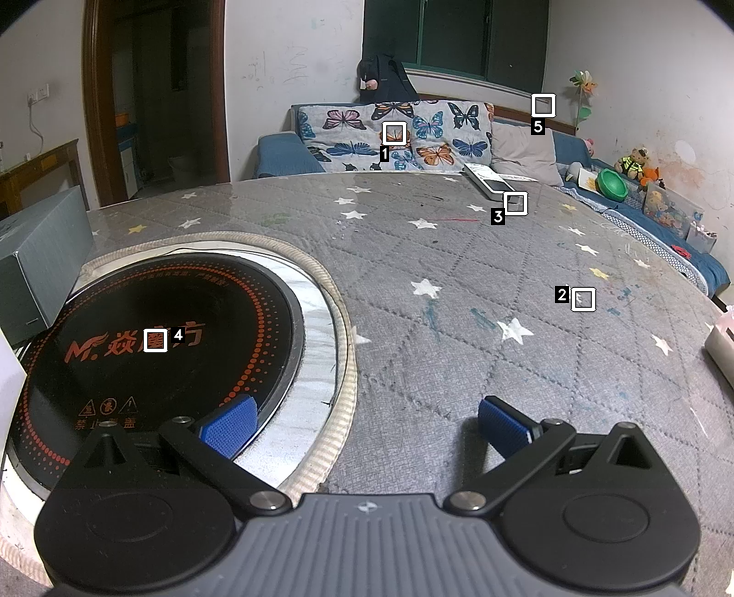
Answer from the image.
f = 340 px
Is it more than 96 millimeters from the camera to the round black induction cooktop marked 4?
yes
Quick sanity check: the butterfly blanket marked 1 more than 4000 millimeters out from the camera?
no
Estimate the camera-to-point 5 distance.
~2517 millimeters
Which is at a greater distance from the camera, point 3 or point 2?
point 3
